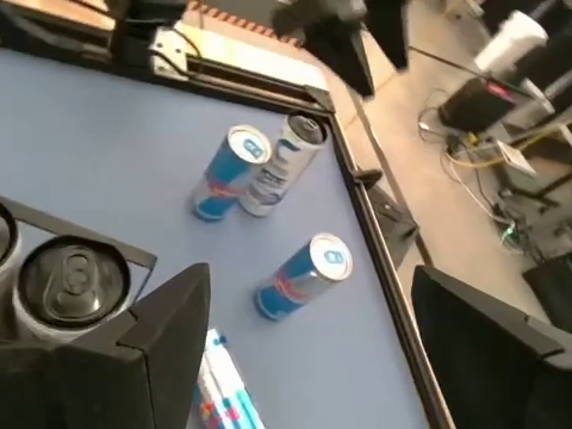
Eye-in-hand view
the spot at pixel (513, 191) to the spot at pixel (424, 287) dist (metres): 3.33
the spot at pixel (424, 287) distance to camera (metres): 0.10
distance from camera to the spot at pixel (473, 186) (metres): 2.85
range to the spot at pixel (434, 41) (metres): 4.18
line length the spot at pixel (480, 92) to the spot at pixel (473, 186) (metres): 0.72
